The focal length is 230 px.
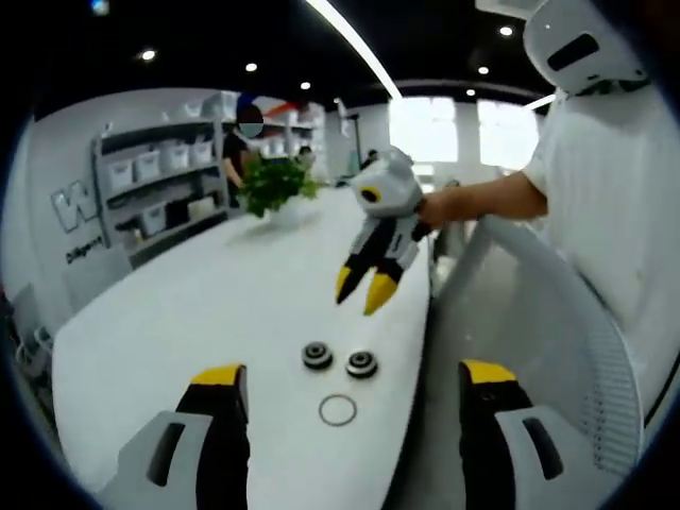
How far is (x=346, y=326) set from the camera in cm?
36.2

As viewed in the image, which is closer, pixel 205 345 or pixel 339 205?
pixel 205 345

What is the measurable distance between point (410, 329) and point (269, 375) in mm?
227

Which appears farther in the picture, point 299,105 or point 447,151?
point 447,151

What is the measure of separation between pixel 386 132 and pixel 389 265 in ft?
17.087

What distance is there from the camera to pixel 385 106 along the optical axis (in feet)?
13.964

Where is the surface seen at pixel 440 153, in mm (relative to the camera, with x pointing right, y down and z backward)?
(2027, -2331, -4242)

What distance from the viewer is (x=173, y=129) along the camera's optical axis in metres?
1.489

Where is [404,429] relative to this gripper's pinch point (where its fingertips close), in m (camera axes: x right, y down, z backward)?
(0.059, 0.129, -0.078)

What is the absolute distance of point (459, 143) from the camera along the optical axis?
13.166 ft

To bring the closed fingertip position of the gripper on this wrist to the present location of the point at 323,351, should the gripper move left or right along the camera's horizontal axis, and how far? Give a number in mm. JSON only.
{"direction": "left", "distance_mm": 37}

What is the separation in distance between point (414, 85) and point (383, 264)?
5.011 meters

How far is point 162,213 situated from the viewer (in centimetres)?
164.8

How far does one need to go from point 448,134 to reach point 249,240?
4895 mm

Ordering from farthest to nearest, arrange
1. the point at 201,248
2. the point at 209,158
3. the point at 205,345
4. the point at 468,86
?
the point at 468,86 > the point at 209,158 > the point at 201,248 > the point at 205,345

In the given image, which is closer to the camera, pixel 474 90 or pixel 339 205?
pixel 339 205

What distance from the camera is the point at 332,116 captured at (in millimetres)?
4467

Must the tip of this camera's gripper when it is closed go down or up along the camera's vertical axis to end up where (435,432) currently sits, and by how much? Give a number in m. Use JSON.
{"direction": "down", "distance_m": 0.133}

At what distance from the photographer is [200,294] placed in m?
0.491

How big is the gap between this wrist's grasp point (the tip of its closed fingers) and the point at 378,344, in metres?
0.220

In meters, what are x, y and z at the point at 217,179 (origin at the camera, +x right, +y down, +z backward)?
(-1.702, -1.063, -2.463)

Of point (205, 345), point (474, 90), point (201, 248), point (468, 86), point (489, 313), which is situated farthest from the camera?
point (474, 90)

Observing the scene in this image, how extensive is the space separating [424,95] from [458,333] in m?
5.413

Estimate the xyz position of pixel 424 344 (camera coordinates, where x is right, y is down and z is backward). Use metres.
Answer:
(0.127, 0.140, -0.340)

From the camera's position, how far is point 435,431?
18.3 cm

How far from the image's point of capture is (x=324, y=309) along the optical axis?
1.344 ft

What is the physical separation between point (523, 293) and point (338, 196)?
4.635 feet
